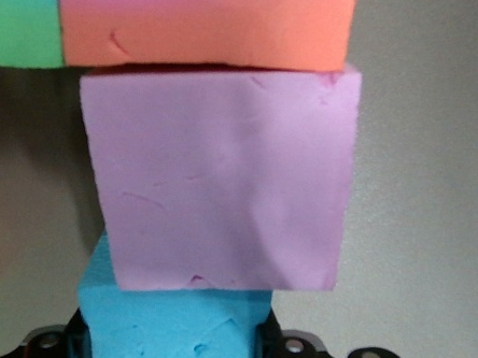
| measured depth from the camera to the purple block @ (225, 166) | 3.4 inches. |
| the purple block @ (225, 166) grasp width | 2.1 inches. |
